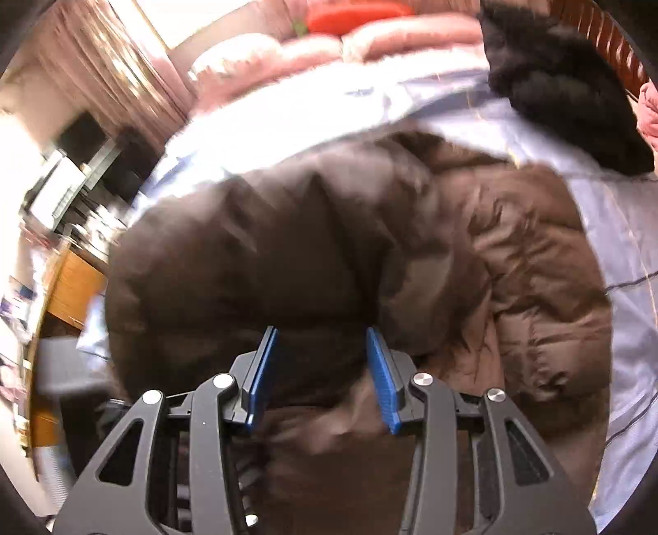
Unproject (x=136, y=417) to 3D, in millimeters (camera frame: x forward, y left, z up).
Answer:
(47, 54, -42)

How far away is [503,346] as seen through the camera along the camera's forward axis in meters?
0.115

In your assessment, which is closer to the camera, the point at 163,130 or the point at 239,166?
the point at 239,166

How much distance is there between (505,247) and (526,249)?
16 mm

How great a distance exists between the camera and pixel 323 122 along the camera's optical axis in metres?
0.458

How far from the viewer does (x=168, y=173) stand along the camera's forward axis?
64.0 cm

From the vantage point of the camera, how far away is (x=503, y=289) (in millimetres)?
123

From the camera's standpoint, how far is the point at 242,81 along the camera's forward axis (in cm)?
76.5

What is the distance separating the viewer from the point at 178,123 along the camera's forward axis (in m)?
1.107

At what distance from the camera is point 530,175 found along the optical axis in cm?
14.2

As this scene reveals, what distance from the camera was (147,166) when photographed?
1.268m

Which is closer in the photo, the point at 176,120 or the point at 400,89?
the point at 400,89

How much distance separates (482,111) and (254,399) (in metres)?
0.530

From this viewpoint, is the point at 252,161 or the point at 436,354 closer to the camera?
the point at 436,354

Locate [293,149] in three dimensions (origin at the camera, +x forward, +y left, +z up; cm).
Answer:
(43.0, 6.1, 22.5)

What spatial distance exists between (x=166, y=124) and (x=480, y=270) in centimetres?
162.5

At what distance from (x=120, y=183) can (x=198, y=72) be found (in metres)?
1.010

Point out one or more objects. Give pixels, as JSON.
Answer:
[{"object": "bed", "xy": [625, 214]}]
